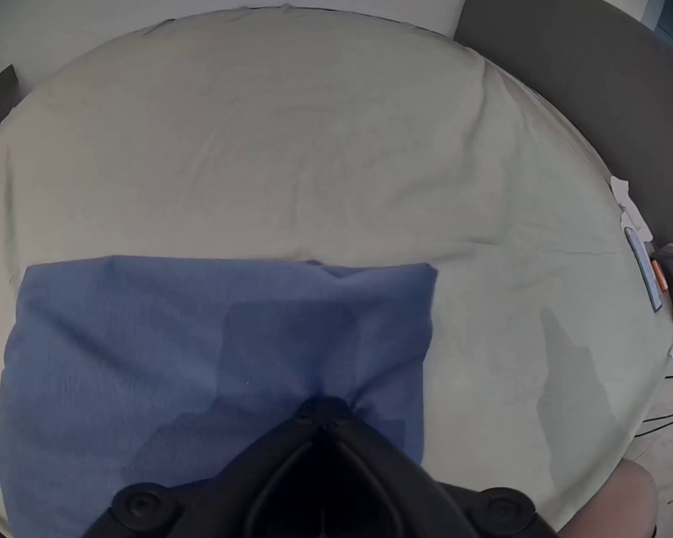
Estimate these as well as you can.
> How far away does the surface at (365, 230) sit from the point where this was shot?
6.4 inches
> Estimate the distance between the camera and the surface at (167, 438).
3.5 inches
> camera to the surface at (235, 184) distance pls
6.6 inches
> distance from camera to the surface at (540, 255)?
7.3 inches
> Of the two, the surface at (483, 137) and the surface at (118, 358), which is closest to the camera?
the surface at (118, 358)
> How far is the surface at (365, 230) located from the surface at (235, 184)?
3.7 inches
